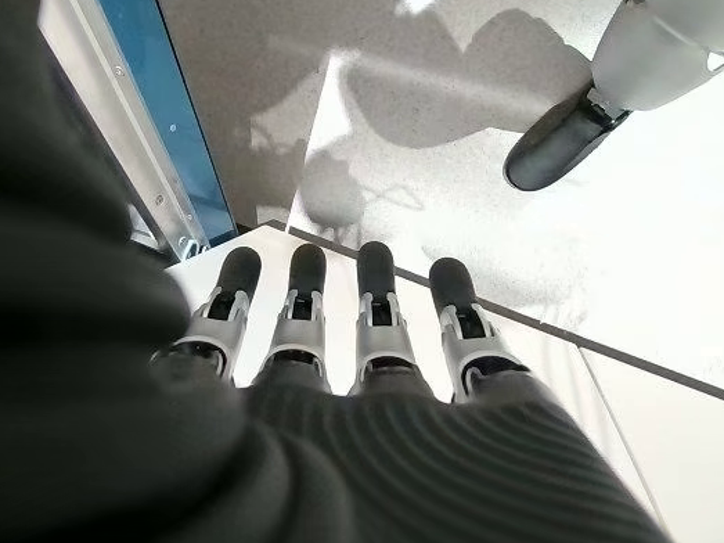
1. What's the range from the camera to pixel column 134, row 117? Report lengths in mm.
It's about 273 millimeters away.
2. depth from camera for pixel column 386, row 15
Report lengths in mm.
Pixel column 386, row 15 sits about 481 millimeters away.
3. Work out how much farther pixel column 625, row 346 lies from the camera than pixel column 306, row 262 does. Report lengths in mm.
By about 432 millimeters.
